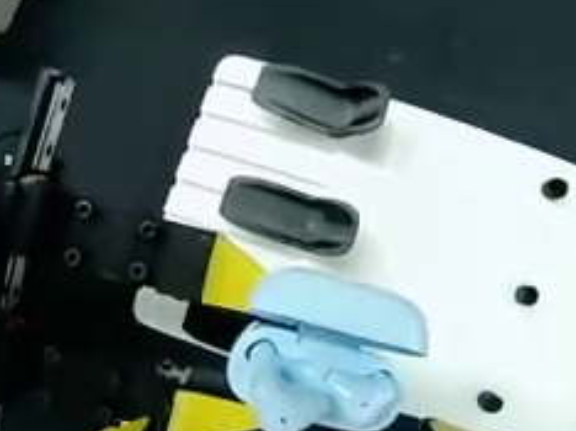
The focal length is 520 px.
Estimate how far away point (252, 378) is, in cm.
13.1
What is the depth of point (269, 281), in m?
0.128
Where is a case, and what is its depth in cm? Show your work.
Position in the image: (316, 360)
Edges: (247, 330), (401, 391)
Apparent size = √((401 - 247)² + (391 - 330)²) = 166 px
Physical size ≈ 4.4 cm
Depth = focal length · physical size / apparent size = 520 · 4.4 / 166 = 13.8 cm
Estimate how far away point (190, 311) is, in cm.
26.8
